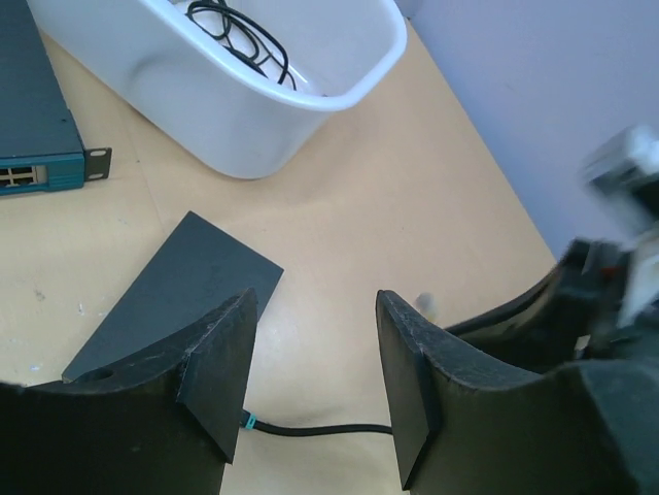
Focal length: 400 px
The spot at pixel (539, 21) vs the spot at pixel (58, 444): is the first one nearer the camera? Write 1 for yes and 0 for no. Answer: 0
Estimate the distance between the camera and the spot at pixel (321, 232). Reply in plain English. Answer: In this image, the depth of the spot at pixel (321, 232) is roughly 0.443 m.
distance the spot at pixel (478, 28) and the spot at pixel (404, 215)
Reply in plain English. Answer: As the crow flies, the spot at pixel (478, 28) to the spot at pixel (404, 215) is 0.445 m.
